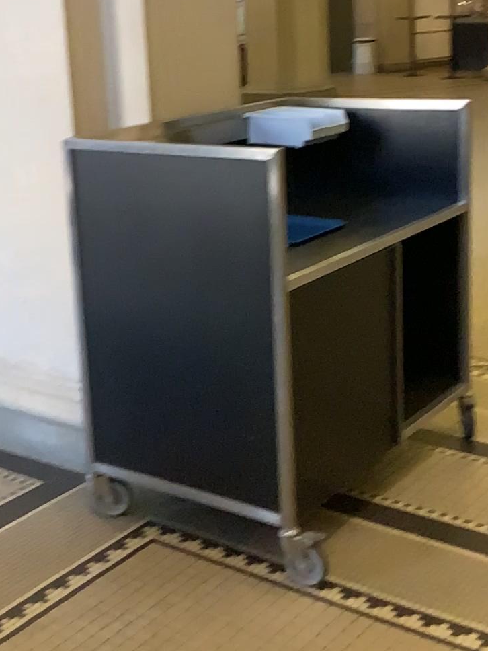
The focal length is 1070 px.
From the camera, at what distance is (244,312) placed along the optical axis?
2.87m

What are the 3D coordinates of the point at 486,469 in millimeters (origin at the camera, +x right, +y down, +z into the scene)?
(800, 470, 3616)

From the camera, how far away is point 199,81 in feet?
12.3

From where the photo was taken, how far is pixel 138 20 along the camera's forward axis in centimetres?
347

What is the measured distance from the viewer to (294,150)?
3771mm

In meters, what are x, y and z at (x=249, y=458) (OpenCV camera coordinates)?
(0.01, 0.36, 3.00)

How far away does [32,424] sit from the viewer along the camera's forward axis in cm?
386

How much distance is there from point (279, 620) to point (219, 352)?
2.32ft

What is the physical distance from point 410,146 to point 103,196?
128cm

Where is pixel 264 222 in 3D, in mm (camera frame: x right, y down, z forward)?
(53, -266, 2746)

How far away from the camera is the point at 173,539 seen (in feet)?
10.6

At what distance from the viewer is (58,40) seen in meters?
3.44

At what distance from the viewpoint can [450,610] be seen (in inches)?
112

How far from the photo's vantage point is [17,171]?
3.70 m
